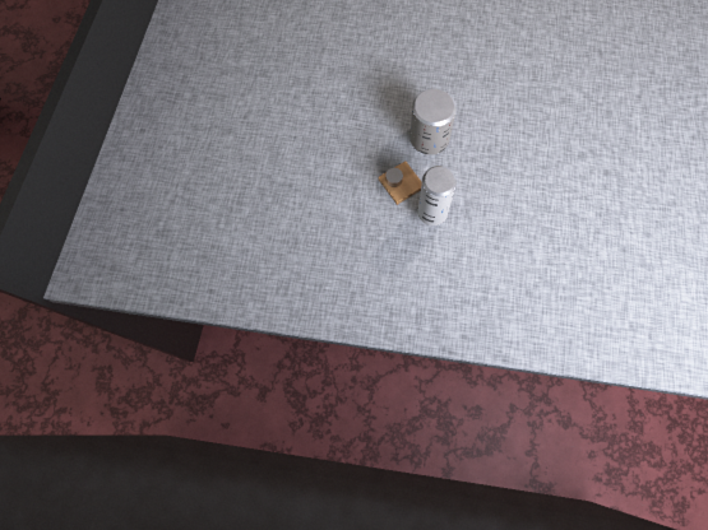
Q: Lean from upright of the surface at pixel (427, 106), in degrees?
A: 90
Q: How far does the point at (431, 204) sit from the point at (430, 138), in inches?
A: 5.5
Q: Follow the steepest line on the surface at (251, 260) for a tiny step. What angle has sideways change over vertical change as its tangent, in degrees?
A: 90
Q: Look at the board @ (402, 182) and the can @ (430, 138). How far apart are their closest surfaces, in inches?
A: 1.3
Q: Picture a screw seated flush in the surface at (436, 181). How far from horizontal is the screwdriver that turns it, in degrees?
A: 90
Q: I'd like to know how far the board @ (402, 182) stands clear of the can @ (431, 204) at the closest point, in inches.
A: 0.8
